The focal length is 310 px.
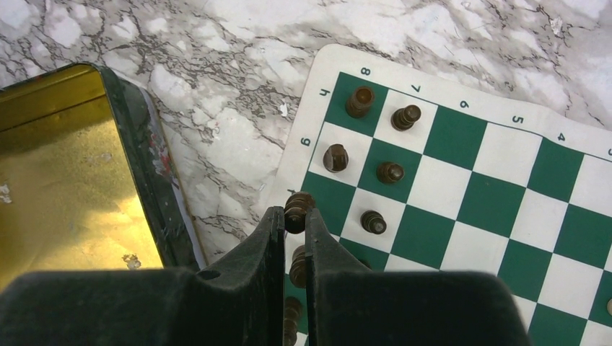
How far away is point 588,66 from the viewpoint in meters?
0.222

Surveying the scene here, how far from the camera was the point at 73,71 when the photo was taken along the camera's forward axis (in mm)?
177

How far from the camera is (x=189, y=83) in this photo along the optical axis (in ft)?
0.745

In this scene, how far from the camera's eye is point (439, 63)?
0.224 m

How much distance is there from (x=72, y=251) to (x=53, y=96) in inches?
4.30

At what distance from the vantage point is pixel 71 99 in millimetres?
211

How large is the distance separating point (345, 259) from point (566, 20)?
26.2 centimetres

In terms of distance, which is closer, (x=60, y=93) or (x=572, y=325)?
(x=60, y=93)

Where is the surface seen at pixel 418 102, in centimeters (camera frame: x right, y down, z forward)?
(7.9, -5.1, 22.2)

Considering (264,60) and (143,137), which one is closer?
(143,137)

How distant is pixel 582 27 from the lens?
0.731 ft

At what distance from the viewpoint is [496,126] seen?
220mm

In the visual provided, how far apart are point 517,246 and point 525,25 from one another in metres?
0.159

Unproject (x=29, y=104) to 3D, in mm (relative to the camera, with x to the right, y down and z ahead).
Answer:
(-179, -46, 199)

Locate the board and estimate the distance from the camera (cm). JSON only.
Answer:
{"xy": [505, 151], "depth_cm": 21.9}

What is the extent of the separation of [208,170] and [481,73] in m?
0.208

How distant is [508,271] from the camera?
0.720ft

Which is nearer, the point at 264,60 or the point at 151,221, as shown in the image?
the point at 151,221
